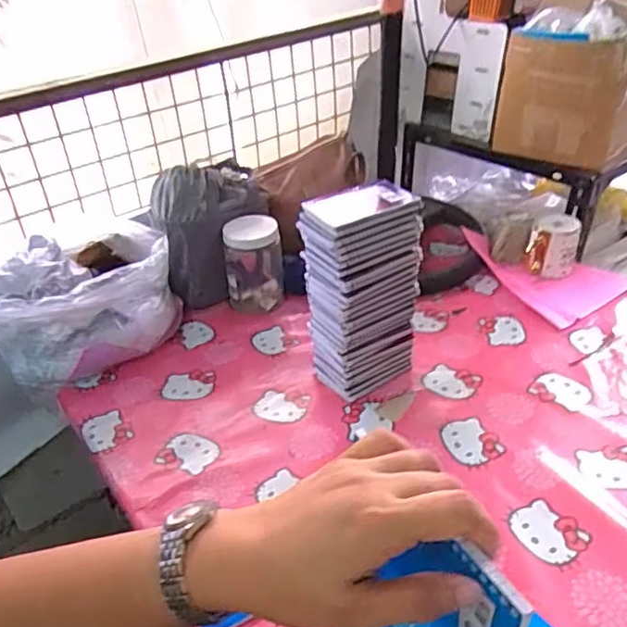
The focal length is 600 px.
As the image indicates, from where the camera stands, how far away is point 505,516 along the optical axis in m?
0.704

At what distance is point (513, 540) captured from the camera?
2.226 ft

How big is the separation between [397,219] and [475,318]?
1.112 ft

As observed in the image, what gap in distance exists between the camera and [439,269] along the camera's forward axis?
115.9cm

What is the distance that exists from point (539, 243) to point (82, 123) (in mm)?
826

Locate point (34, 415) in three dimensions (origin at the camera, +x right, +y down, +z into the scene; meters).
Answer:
(-0.502, 0.183, 1.036)

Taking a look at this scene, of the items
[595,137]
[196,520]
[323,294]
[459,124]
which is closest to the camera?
[196,520]

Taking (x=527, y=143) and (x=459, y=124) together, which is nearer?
(x=527, y=143)

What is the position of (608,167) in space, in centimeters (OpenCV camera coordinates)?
(53.2, -26.2, 112.5)

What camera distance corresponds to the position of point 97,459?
2.628ft

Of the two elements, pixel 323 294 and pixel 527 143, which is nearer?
pixel 323 294

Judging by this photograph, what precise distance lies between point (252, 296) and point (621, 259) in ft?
2.563

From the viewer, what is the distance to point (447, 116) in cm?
137.4

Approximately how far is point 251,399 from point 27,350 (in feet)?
1.170

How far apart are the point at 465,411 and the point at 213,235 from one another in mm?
513

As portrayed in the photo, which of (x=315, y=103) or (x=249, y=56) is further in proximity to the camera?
(x=315, y=103)

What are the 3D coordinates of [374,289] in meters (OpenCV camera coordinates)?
(0.081, -0.031, 0.805)

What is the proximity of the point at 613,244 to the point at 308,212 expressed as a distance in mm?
828

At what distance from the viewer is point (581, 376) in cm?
90.6

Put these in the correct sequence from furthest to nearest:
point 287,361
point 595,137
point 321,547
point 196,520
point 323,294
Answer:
point 595,137 → point 287,361 → point 323,294 → point 196,520 → point 321,547

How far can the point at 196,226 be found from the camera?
1026 mm

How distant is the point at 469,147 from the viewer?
1.277 m

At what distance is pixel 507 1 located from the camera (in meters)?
1.180
